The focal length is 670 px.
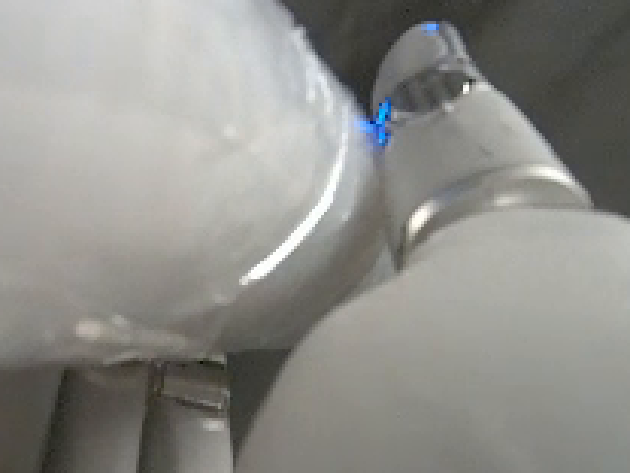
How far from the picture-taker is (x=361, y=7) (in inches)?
29.13

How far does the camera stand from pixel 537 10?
0.747 meters

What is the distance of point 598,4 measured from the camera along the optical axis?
0.756m

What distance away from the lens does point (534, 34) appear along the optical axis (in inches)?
28.85

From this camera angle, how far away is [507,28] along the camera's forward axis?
28.90 inches
